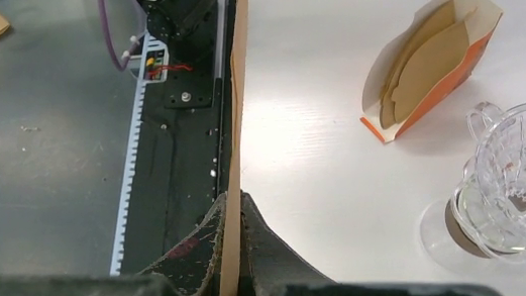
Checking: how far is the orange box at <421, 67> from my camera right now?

The orange box at <421, 67> sits about 44.3 cm away.

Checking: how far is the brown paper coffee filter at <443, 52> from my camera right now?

The brown paper coffee filter at <443, 52> sits about 43.6 cm away.

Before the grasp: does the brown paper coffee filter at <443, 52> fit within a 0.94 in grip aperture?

No.

